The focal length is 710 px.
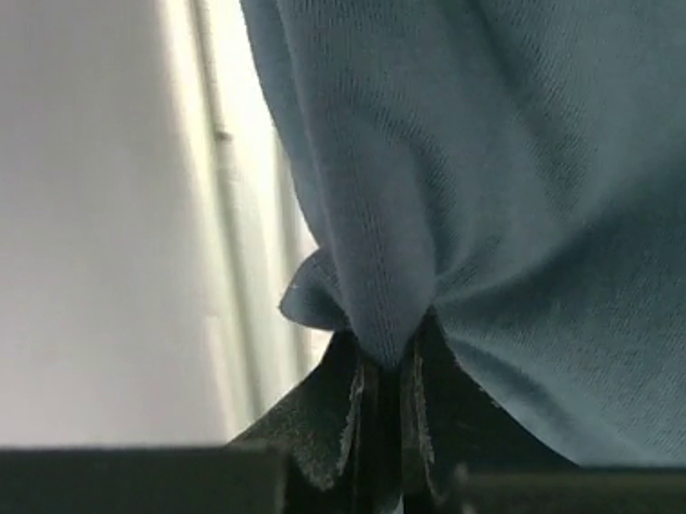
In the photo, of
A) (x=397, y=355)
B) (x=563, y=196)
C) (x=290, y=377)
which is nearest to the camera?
(x=397, y=355)

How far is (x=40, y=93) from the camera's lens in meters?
0.180

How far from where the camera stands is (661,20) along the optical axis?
11.4 cm

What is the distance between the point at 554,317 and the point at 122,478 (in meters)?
0.117

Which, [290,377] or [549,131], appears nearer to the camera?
[549,131]

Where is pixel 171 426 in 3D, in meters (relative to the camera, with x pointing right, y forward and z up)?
(-0.062, 0.268, -0.062)

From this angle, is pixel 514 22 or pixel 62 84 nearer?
pixel 514 22

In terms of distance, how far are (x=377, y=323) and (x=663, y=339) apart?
59 millimetres

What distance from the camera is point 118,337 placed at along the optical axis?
23.3 centimetres

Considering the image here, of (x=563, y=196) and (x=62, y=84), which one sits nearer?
(x=563, y=196)

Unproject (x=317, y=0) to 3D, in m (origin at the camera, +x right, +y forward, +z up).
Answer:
(-0.004, 0.107, 0.039)

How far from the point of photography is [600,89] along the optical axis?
120 millimetres

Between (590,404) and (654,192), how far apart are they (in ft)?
0.150

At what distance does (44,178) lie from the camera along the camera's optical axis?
18.9cm

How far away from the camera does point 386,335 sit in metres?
0.119

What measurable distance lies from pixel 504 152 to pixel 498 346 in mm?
41

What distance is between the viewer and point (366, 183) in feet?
0.376

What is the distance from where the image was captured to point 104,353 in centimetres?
22.9

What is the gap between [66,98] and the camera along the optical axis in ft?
0.614

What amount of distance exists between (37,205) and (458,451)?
0.151m

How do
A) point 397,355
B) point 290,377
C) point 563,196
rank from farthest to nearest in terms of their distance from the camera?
point 290,377 > point 563,196 > point 397,355

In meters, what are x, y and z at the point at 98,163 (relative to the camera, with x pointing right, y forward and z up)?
(-0.068, 0.203, 0.026)

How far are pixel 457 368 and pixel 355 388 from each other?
0.65 inches
